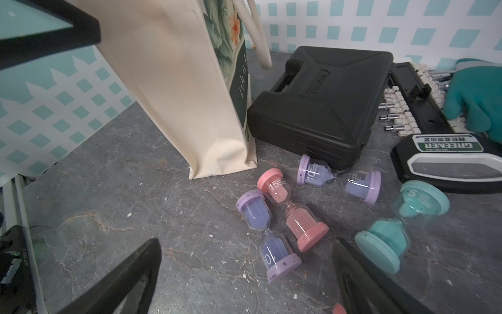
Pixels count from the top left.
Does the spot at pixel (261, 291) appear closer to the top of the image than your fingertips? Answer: No.
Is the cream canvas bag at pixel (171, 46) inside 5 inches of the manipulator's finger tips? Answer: No.
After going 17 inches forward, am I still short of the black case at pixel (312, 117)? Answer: No.
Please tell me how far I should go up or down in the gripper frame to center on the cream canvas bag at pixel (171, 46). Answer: Up 3.8 inches.
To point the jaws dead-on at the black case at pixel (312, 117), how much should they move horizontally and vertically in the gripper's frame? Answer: Right 3.9 inches, up 0.4 inches.
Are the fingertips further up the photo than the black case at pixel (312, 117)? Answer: No.
